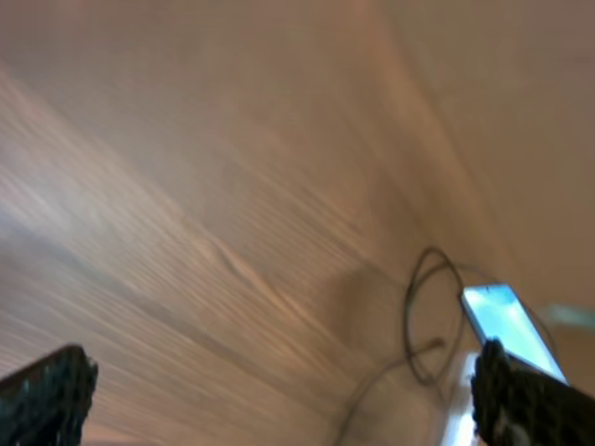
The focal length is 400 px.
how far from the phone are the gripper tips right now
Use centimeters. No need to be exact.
33 cm

